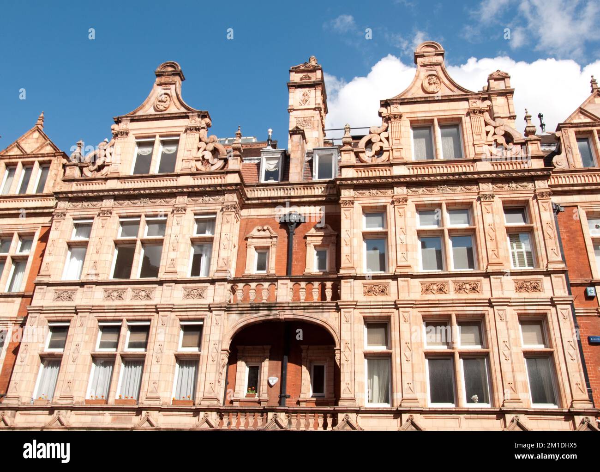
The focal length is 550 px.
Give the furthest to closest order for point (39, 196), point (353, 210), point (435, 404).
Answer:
point (39, 196)
point (353, 210)
point (435, 404)

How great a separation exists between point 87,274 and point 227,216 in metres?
5.57

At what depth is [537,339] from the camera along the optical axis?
57.4 feet

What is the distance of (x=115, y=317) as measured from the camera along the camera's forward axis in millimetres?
19484

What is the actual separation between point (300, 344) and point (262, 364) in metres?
1.49

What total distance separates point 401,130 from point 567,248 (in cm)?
735

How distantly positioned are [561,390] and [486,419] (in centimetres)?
240

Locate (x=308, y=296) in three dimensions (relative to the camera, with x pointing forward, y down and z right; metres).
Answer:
(18.98, 2.07, 0.29)

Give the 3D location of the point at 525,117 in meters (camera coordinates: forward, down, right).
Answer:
(21.59, -4.61, 8.81)

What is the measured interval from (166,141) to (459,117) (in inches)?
467

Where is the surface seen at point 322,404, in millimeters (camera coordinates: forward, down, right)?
(18156, 5523, 734)

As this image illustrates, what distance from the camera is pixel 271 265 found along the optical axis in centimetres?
2059

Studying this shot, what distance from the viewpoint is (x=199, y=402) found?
1748cm

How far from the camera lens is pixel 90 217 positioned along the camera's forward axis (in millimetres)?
21688

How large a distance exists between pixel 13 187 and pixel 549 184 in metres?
22.2

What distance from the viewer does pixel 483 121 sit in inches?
827

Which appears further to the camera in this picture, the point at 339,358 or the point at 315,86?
the point at 315,86

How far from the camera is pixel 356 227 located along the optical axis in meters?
19.7

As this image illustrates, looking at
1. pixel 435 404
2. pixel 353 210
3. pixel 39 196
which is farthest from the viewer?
pixel 39 196

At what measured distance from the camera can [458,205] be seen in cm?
1967

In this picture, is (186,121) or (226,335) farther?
(186,121)

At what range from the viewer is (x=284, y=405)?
711 inches
